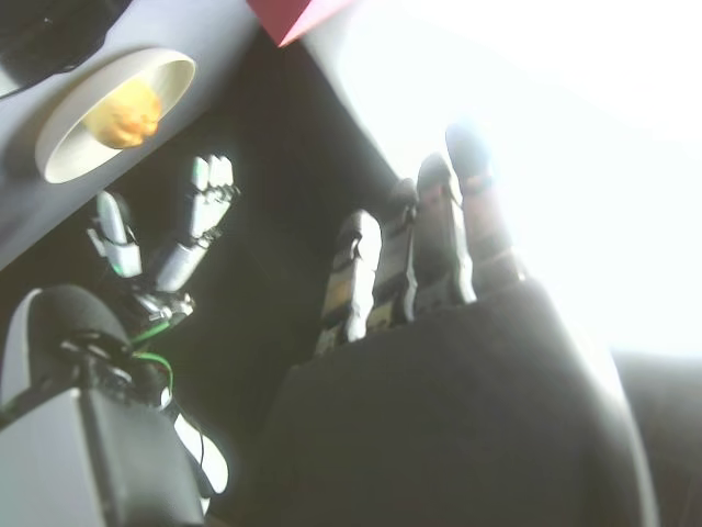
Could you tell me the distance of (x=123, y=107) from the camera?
33.5 centimetres
